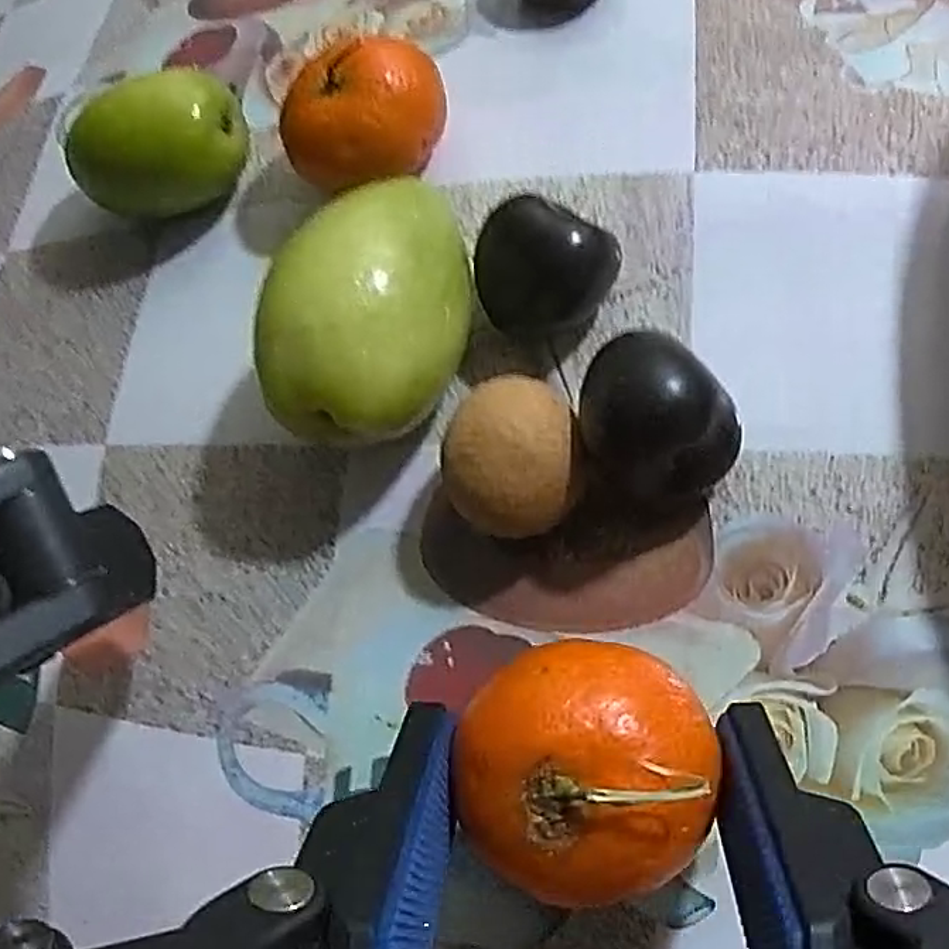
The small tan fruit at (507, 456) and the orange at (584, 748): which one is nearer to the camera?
orange
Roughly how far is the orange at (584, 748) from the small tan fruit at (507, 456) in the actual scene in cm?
5.4
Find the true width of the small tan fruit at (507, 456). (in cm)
2.3
